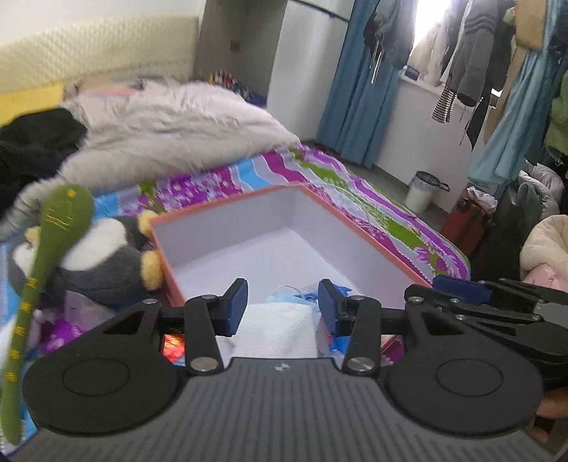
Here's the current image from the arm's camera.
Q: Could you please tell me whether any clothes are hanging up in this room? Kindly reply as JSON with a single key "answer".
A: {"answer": "yes"}
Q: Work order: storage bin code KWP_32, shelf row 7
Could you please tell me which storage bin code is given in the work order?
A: KWP_32
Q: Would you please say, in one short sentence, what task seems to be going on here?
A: The gripper seems to be putting soft items into an open box or taking them out.
Q: For the white quilted cloth seen at 280,330 and point 405,87, which is farther from the camera?
A: point 405,87
Q: please estimate depth for the plush penguin seen at 103,256
In centimeters, please.
A: 31.3
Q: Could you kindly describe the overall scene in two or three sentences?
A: This looks like a bedroom, with a rumpled pale comforter and a colourful patterned cover on the bed. An open box holding white and blue soft items sits in front of a black gripper, with plush toys to the left. Clothes hang on the right, and blue curtains and a small waste bin can be seen further back.
Q: Can you tell me whether point 220,59 or the box seen at 359,231 is closer to the camera?
A: box seen at 359,231
